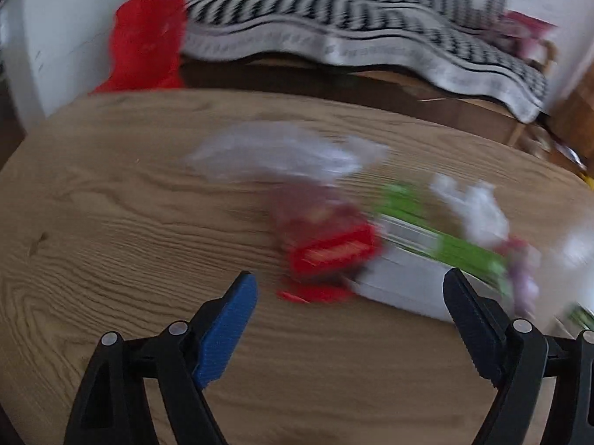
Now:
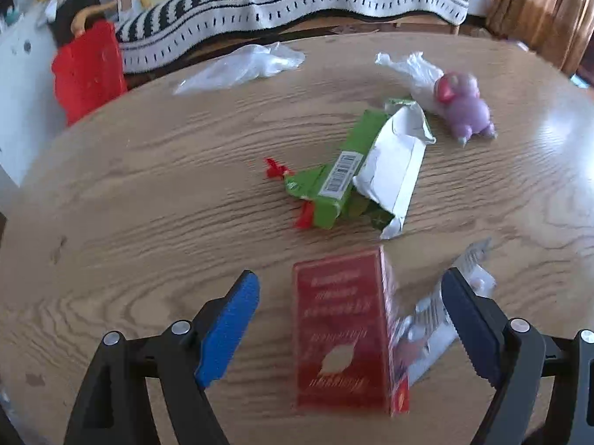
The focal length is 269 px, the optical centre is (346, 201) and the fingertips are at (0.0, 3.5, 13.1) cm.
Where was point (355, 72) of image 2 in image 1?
[403, 178]
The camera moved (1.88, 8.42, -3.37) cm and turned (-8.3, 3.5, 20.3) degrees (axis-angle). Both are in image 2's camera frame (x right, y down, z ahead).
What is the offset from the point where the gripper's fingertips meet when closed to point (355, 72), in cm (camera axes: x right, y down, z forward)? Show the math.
Same point in image 1: (403, 178)
Lens distortion: too large to triangulate
Depth by eye ≈ 31.3 cm
Right of the camera ≈ 1.1 cm
Down from the camera ≈ -16.2 cm
From the fingertips = (right, down, depth) - fingertips = (1.1, -16.2, 31.3) - (0.0, 3.5, 13.1) = (1.1, -19.7, 18.2) cm
Between the fingers? no
